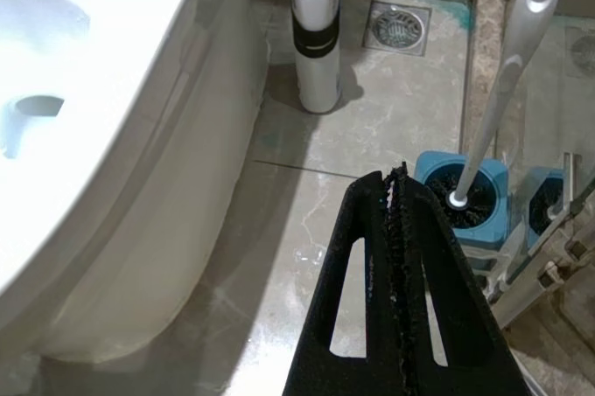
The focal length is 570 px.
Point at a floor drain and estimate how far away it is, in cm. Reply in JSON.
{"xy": [396, 23], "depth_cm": 90.0}
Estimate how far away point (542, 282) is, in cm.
47.0
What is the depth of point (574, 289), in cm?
69.0
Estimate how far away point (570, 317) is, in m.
0.678
